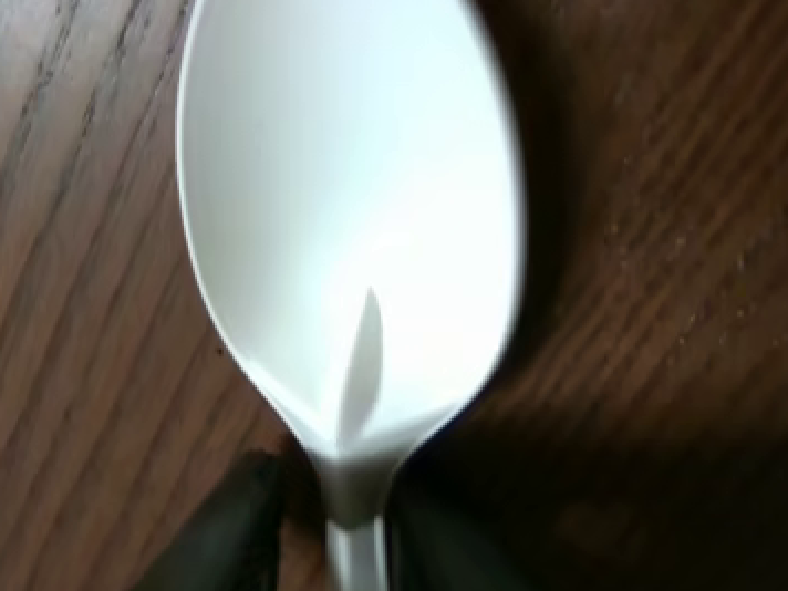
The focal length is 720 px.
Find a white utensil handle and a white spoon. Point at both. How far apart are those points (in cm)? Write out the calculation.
White utensil handle: at (353, 543), depth ≈ 9.4 cm
White spoon: at (353, 182), depth ≈ 8.2 cm
Gap in the image plane ≈ 4.6 cm
Depth gap = 9.4 − 8.2 = 1.2 cm
Total distance = √(gap in the image plane² + depth gap²) = √(4.6² + 1.2²) = 4.8 cm
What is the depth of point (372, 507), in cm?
9.2
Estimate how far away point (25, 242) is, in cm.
9.6
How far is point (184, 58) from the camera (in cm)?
8.3
